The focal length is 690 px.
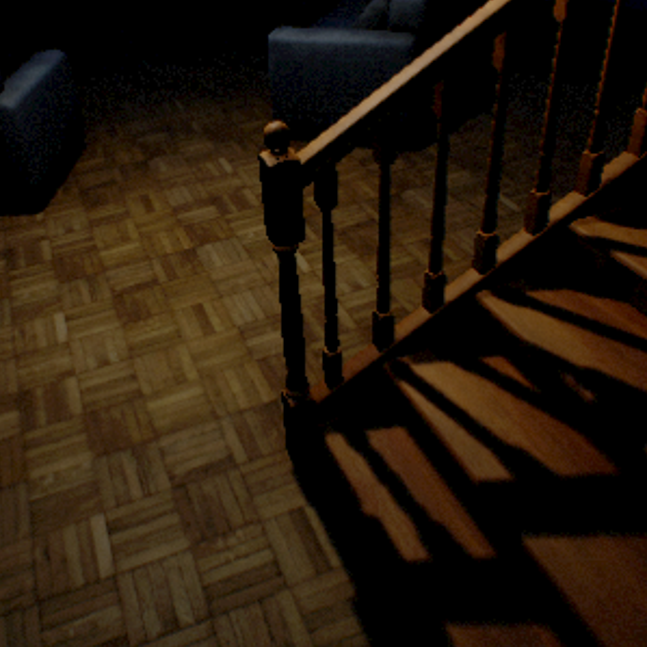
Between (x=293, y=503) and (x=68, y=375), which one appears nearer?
(x=293, y=503)

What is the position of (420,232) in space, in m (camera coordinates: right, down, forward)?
(0.50, -0.51, 3.78)

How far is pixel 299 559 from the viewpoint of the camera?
91.7 inches

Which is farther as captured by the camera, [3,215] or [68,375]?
[3,215]

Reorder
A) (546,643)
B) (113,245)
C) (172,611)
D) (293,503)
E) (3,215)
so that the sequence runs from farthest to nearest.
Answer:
(3,215) > (113,245) > (293,503) > (172,611) > (546,643)

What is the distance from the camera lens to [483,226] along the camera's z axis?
7.63 feet

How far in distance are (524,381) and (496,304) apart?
0.26m

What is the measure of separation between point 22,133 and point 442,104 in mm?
2768

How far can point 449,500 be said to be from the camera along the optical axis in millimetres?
2277

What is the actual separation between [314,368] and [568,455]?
1.12 m

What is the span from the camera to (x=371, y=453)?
95.1 inches

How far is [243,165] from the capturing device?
14.7ft

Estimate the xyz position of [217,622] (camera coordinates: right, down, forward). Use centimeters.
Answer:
(-33, 88, 217)

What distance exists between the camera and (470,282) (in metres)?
2.44

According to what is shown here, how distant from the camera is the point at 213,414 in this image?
110 inches

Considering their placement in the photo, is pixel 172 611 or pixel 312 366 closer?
pixel 172 611

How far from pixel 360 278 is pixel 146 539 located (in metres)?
1.65

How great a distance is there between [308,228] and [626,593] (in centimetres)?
245

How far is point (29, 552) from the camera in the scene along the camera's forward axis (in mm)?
2337

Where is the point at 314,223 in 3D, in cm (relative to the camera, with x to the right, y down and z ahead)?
(-7, -58, 389)

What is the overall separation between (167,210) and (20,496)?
2.04m

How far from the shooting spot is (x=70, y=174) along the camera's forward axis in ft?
14.8

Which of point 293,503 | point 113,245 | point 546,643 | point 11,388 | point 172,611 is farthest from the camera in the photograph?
point 113,245
